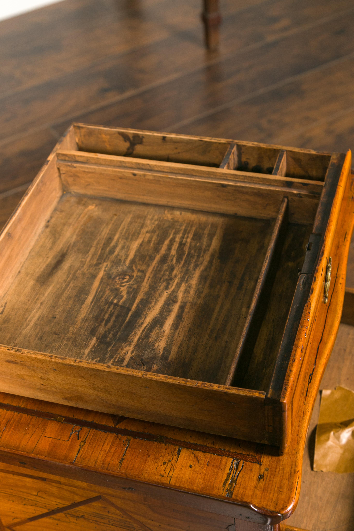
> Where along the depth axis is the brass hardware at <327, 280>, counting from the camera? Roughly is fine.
900 mm
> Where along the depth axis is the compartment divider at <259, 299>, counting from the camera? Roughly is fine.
912 mm
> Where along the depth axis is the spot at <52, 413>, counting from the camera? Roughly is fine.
893 mm
